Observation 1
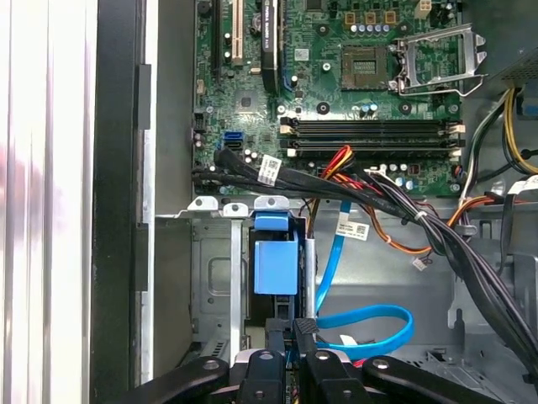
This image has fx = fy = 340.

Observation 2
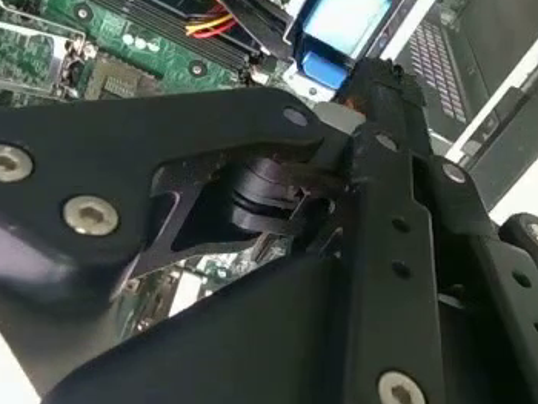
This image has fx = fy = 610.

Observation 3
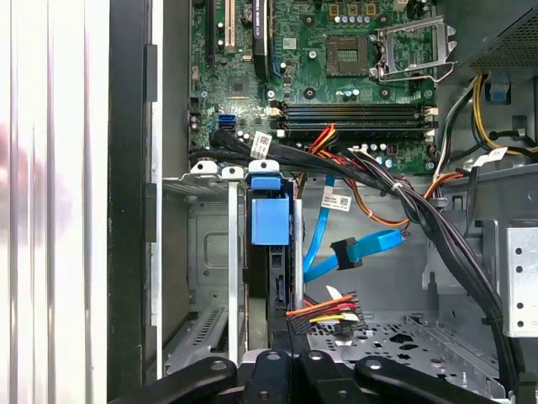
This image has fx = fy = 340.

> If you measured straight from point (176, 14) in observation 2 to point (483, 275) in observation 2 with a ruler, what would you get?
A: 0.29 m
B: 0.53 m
A
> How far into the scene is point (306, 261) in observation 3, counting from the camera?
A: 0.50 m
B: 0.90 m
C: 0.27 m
C
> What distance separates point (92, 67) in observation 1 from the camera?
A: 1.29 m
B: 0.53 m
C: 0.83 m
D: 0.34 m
D
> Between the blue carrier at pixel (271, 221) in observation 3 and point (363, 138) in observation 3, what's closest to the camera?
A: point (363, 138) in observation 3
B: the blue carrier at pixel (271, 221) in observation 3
B
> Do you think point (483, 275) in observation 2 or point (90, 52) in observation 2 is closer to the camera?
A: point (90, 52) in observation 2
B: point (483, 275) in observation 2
B
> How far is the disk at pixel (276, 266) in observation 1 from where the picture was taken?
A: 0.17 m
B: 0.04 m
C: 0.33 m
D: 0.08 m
A
